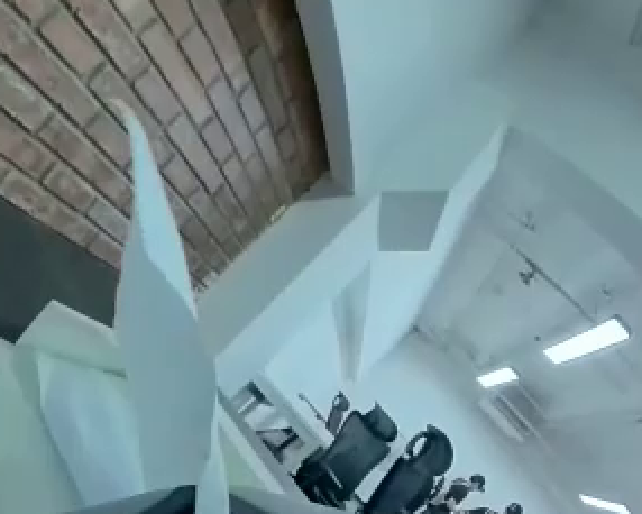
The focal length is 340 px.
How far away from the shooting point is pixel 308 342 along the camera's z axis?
233.8cm

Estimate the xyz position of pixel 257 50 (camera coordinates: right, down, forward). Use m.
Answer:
(-0.107, -0.444, 0.698)

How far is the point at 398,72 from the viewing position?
937mm

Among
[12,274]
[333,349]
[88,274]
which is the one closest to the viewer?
[12,274]

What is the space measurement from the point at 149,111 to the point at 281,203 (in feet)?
1.876

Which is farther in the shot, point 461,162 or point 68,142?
point 461,162

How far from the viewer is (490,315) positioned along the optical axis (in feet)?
14.679

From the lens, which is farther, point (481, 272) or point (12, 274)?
point (481, 272)

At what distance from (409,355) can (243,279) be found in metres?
5.100

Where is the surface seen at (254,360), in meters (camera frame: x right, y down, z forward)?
(-0.230, 0.377, 1.204)

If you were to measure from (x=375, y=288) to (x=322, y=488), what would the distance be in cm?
124.3

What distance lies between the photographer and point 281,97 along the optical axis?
0.837m

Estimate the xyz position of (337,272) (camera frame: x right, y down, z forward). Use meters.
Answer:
(0.061, 0.056, 1.279)

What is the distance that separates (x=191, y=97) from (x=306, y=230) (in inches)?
22.41

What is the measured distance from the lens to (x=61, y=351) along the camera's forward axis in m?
0.222

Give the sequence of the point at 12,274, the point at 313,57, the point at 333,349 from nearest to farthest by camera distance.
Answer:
1. the point at 12,274
2. the point at 313,57
3. the point at 333,349

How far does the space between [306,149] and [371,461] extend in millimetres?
2049

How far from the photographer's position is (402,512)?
111.8 centimetres

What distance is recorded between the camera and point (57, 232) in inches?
20.59

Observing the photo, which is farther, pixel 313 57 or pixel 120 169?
pixel 313 57

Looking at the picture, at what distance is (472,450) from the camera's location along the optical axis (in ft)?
16.449

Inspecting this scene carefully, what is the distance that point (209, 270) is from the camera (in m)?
1.009

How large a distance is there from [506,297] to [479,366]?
1909mm
